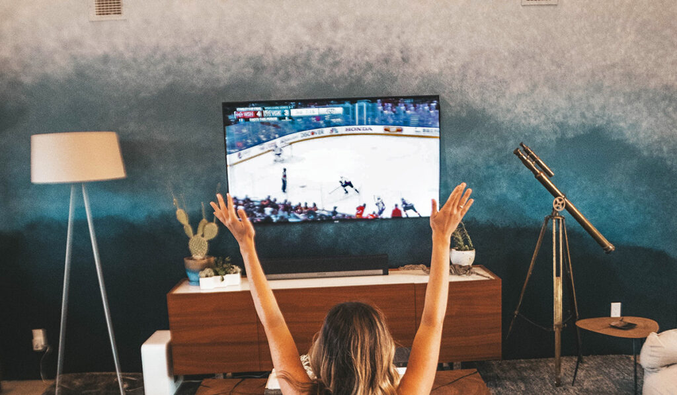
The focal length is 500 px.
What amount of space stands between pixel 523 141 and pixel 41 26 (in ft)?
11.3

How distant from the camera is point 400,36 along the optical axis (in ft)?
11.4

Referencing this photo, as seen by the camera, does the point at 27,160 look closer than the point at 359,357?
No

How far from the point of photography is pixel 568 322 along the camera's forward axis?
3.65 metres

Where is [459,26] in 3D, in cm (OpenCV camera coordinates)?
(84, -119, 349)

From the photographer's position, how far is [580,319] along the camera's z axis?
3357mm

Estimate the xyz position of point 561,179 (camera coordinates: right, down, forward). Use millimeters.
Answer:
(1604, -128, 3615)

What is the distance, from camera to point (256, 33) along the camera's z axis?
346 centimetres

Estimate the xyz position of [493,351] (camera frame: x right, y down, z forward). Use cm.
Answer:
(102, 101, 330)

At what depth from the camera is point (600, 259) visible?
145 inches

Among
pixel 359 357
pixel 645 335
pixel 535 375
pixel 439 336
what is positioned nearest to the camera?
pixel 359 357

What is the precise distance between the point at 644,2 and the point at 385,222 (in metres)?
2.38

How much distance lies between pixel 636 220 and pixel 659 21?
1.41 m

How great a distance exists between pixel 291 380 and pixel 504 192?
2718 mm

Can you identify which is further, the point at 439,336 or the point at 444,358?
the point at 444,358

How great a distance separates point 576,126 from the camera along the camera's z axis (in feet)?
11.7

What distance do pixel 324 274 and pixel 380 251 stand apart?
1.60ft

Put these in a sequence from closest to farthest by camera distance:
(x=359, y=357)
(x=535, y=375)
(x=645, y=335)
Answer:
(x=359, y=357) → (x=645, y=335) → (x=535, y=375)

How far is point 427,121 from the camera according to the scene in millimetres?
3484

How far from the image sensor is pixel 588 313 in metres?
3.70

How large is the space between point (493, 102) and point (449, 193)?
71 centimetres

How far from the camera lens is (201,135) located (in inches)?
139

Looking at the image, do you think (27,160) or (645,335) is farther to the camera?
(27,160)
